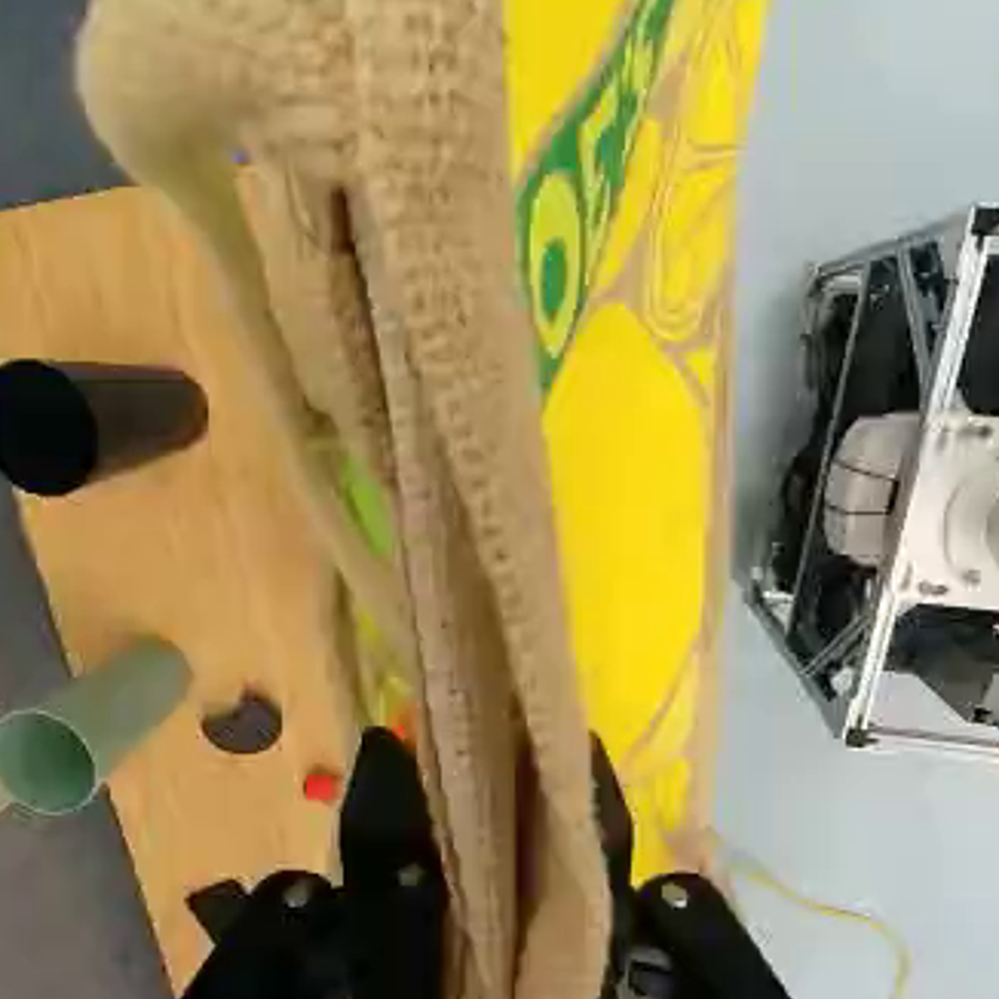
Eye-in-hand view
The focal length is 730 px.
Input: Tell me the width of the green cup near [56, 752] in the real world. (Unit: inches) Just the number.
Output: 2.9
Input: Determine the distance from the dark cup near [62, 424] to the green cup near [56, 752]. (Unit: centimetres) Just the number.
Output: 26.3
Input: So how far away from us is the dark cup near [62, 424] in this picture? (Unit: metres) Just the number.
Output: 0.540
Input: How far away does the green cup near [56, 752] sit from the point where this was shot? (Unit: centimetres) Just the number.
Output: 59.3
